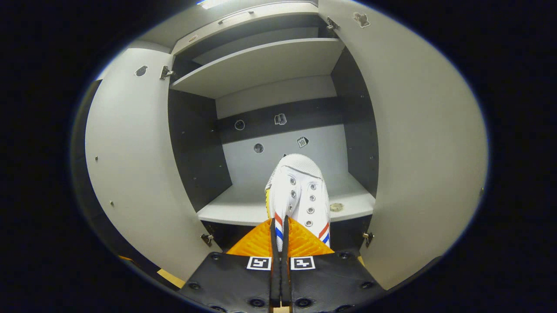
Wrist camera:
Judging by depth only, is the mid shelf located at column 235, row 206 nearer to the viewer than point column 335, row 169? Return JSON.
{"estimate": true}
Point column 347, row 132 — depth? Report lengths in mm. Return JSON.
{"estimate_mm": 435}
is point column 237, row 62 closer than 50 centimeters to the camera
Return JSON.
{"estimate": true}
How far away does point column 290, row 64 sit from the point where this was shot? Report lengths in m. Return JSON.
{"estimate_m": 0.320}
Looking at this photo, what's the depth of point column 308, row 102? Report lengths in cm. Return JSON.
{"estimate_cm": 45.9}
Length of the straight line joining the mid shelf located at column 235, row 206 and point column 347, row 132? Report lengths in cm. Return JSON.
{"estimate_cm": 44.8}
